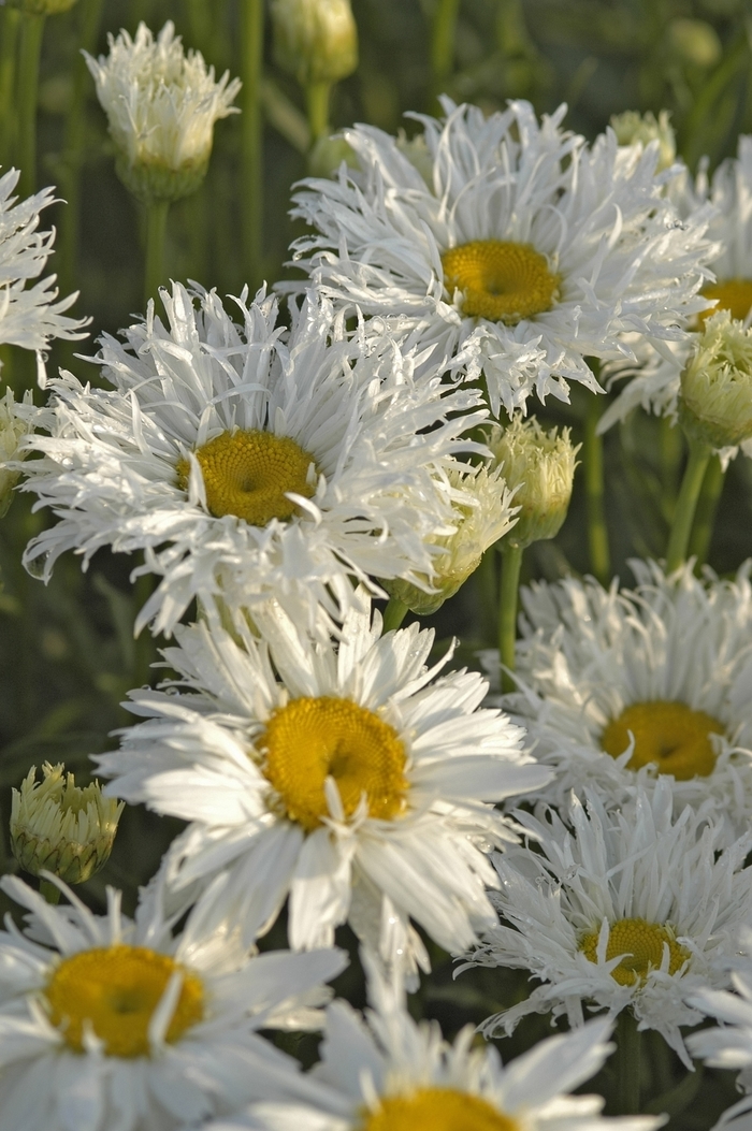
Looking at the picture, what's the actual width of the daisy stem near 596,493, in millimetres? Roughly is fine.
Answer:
5 mm
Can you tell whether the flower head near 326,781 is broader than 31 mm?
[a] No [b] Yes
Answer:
b
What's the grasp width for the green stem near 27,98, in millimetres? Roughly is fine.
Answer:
4 mm
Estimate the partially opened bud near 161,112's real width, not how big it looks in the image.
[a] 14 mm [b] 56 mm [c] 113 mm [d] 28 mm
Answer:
d
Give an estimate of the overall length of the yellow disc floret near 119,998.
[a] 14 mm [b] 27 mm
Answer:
b
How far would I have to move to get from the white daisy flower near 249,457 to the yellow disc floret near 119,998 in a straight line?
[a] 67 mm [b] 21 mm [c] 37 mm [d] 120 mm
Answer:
d
